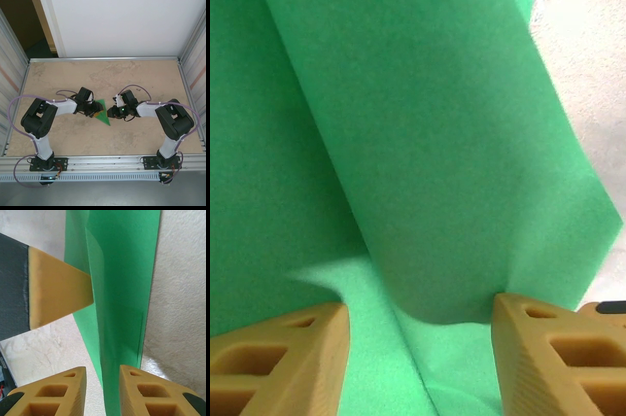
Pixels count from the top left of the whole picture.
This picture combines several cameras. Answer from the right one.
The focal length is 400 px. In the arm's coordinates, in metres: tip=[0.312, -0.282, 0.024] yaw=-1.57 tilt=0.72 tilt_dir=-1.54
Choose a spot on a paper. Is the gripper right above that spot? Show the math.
Paper: pixel (425, 129)
Spot straight below the gripper: (413, 313)
Gap right in the picture ~ 0.001 m
Gap up in the picture ~ 0.045 m
Picture right, in the arm's axes = (cos(yaw), sin(yaw)) = (cos(-1.57), sin(-1.57)) = (0.001, -1.000)
Picture up, in the arm's axes = (-sin(yaw), cos(yaw)) = (1.000, 0.001)
Move = gap right * picture right + gap up * picture up = 0.001 * (0.001, -1.000) + 0.045 * (1.000, 0.001) = (0.045, -0.001) m
New position = tip + move = (0.312, -0.282) + (0.045, -0.001) = (0.357, -0.283) m
Distance to move = sqrt(0.045**2 + (-0.001)**2) = 0.045 m
Lined up (within 0.02 m)? 0.045 >= 0.02, so no
